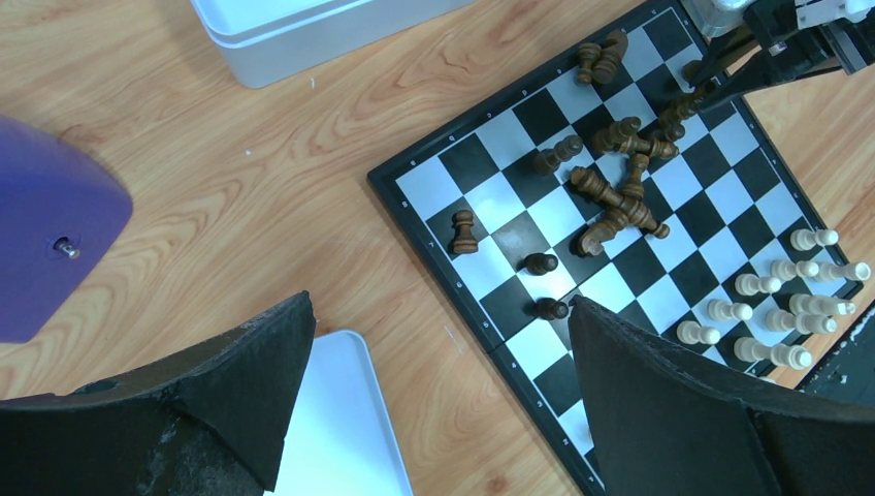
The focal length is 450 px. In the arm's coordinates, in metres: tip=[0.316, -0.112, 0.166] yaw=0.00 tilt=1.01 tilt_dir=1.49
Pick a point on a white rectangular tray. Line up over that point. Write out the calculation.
White rectangular tray: at (310, 41)
Spot straight below the gripper: (410, 303)
Offset right in the picture ≈ -0.069 m
Offset up in the picture ≈ 0.158 m
Picture right, in the arm's axes = (cos(yaw), sin(yaw)) = (cos(0.00), sin(0.00)) = (1.000, 0.000)
Picture up, in the arm's axes = (-sin(yaw), cos(yaw)) = (0.000, 1.000)
Move = offset right × picture right + offset up × picture up = -0.069 × (1.000, 0.000) + 0.158 × (0.000, 1.000) = (-0.069, 0.158) m
Goal = tip + move = (0.316, -0.112) + (-0.069, 0.158) = (0.247, 0.046) m
Distance to move = √((-0.069)² + 0.158²) = 0.172 m
Lined up to begin with (within 0.02 m)? 0.172 ≥ 0.02, so no
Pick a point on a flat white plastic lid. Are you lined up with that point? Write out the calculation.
Flat white plastic lid: at (341, 412)
Spot straight below the gripper: (410, 303)
Offset right in the picture ≈ -0.044 m
Offset up in the picture ≈ -0.071 m
Picture right, in the arm's axes = (cos(yaw), sin(yaw)) = (cos(0.00), sin(0.00)) = (1.000, 0.000)
Picture up, in the arm's axes = (-sin(yaw), cos(yaw)) = (0.000, 1.000)
Move = offset right × picture right + offset up × picture up = -0.044 × (1.000, 0.000) + (-0.071) × (0.000, 1.000) = (-0.044, -0.071) m
Goal = tip + move = (0.316, -0.112) + (-0.044, -0.071) = (0.272, -0.183) m
Distance to move = √((-0.044)² + (-0.071)²) = 0.084 m
Lined up (within 0.02 m)? 0.084 ≥ 0.02, so no
